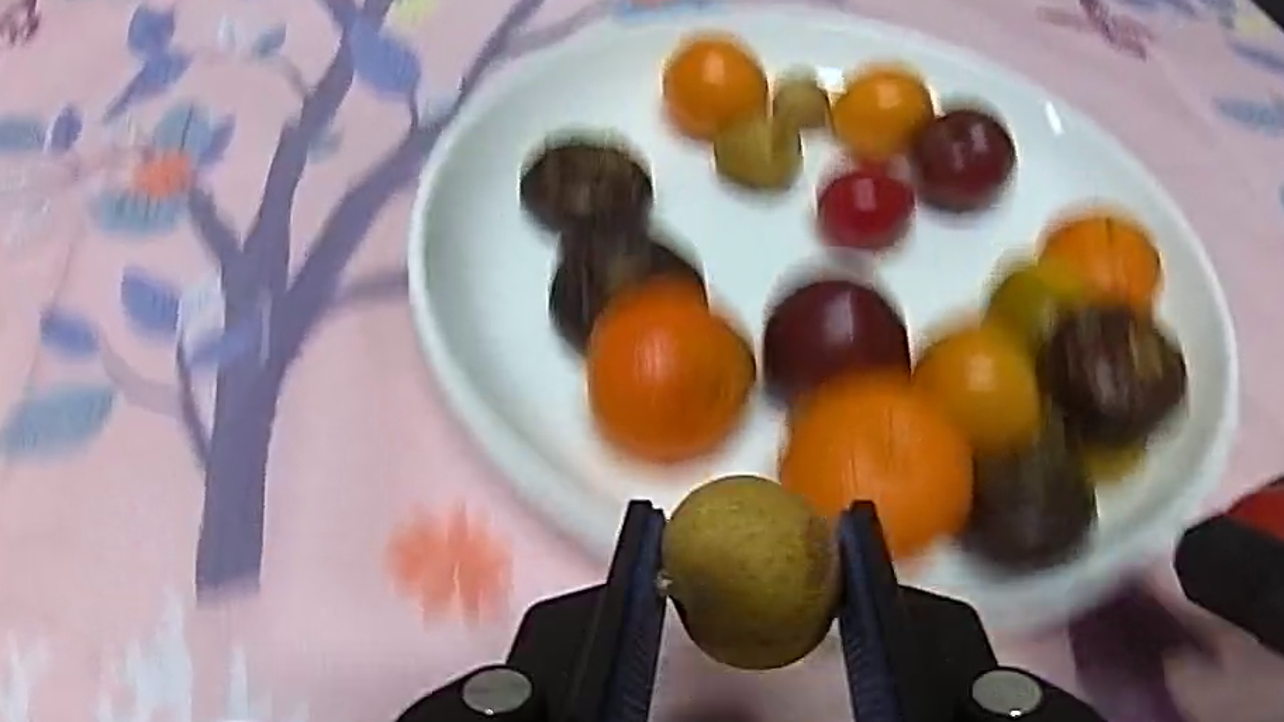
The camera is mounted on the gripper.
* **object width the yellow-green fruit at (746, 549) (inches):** 0.9
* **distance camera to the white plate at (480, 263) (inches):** 9.8
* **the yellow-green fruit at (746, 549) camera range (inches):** 4.2
